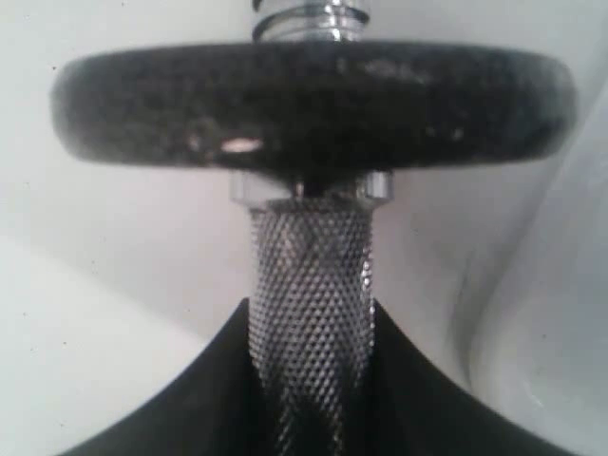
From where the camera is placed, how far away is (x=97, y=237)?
0.16 metres

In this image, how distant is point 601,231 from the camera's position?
0.14 meters

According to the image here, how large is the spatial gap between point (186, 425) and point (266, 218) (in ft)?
0.12

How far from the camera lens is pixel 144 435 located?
66 millimetres

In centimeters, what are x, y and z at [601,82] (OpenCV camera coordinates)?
(9.0, -3.8, 14.2)

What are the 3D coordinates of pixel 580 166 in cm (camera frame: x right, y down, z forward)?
(8.6, -1.2, 14.6)

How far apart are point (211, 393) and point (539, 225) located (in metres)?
0.12

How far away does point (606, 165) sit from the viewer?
0.477 feet

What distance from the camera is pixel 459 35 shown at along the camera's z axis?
14.5 centimetres

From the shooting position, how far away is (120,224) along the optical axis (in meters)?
0.16

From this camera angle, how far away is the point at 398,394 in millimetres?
75

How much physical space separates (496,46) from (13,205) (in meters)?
0.16

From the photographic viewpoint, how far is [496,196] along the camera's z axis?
0.486 feet

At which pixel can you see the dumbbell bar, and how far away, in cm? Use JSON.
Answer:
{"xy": [311, 284], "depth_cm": 8.4}

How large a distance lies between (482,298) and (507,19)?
88mm

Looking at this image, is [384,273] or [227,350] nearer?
[227,350]

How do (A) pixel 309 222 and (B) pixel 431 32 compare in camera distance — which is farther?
(B) pixel 431 32
